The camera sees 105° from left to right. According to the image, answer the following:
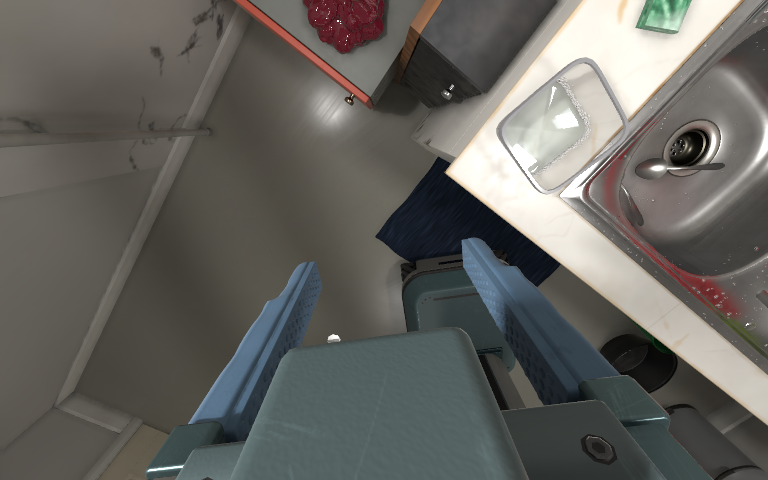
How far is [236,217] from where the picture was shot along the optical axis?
1.31 m

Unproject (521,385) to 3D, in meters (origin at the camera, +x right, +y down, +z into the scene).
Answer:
(0.776, 0.821, 1.680)

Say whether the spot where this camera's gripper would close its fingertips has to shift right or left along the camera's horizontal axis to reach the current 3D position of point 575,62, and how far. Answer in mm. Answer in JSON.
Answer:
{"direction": "right", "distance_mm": 220}

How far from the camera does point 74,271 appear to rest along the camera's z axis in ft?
3.43

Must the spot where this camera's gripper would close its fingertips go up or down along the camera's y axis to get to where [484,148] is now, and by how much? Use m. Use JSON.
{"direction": "up", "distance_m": 0.150}

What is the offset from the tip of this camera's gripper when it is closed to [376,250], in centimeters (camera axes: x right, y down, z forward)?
(-3.8, 3.5, 120.4)

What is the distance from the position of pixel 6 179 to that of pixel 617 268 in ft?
4.03

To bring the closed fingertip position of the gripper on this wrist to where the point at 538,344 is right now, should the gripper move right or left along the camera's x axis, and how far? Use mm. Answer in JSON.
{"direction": "right", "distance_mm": 41}

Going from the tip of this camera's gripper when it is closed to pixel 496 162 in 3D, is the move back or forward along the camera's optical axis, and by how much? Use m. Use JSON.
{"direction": "forward", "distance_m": 0.283}

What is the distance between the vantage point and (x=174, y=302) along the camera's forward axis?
1.46 meters

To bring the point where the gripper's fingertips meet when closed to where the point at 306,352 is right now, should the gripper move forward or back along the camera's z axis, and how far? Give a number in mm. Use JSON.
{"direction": "back", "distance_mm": 120}

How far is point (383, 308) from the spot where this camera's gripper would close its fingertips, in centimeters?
135.9

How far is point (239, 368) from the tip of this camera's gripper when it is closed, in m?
0.09

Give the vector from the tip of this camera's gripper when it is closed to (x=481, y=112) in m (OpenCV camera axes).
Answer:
(0.156, -0.222, 0.319)

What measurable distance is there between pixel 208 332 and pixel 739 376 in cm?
188.2

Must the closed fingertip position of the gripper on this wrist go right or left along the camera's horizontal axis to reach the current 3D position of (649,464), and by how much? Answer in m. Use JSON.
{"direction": "right", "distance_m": 0.037}

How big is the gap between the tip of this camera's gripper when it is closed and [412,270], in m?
1.14

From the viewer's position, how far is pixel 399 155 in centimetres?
122.0

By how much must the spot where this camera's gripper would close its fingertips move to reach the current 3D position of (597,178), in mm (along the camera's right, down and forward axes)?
(330, -109, 297)

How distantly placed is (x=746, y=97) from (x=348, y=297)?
1353 mm
